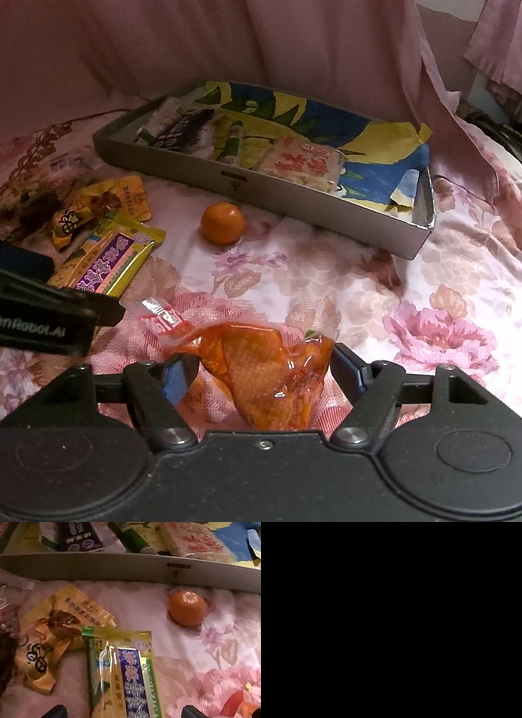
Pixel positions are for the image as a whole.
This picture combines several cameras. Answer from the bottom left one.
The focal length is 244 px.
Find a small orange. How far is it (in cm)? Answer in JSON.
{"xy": [187, 607], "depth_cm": 20.7}
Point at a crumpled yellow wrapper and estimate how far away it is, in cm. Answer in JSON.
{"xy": [57, 633], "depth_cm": 18.5}
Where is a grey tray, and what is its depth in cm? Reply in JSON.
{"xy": [155, 577], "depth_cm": 23.1}
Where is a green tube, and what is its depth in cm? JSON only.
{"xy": [128, 536], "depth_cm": 26.2}
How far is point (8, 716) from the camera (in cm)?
15.2
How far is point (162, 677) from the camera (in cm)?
18.7
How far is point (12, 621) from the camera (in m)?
0.170
